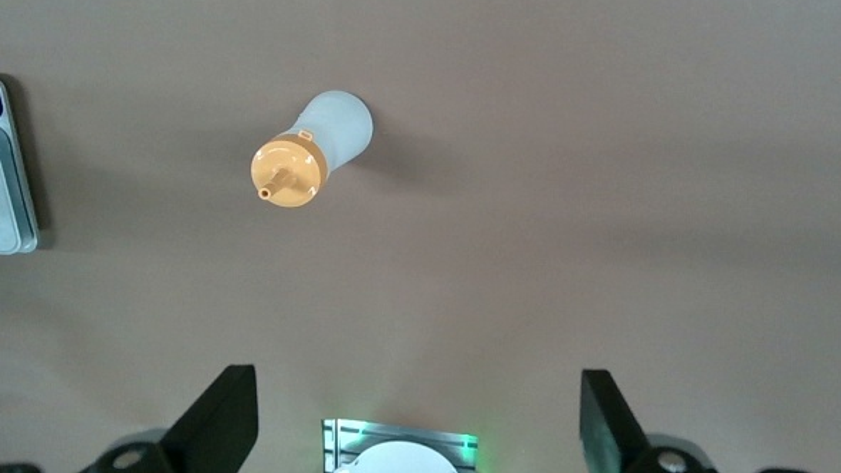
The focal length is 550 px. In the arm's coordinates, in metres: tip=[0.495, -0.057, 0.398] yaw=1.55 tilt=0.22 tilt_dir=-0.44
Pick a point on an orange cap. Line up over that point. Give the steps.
Orange cap: pixel (290, 170)
Where the gripper would land: (480, 114)
Offset right in the picture ≈ -0.133 m
Offset up in the picture ≈ -0.010 m
Picture right, in the arm's axes = (cos(yaw), sin(yaw)) = (cos(1.55), sin(1.55)) = (0.021, 1.000)
Picture up, in the arm's axes = (-sin(yaw), cos(yaw)) = (-1.000, 0.021)
Move = offset right × picture right + offset up × picture up = -0.133 × (0.021, 1.000) + (-0.010) × (-1.000, 0.021) = (0.007, -0.133) m
New position = tip + move = (0.495, -0.057) + (0.007, -0.133) = (0.502, -0.190) m
Length of the move = √(0.007² + (-0.133)²) = 0.133 m
Lined up to begin with (within 0.02 m)? 0.133 ≥ 0.02, so no
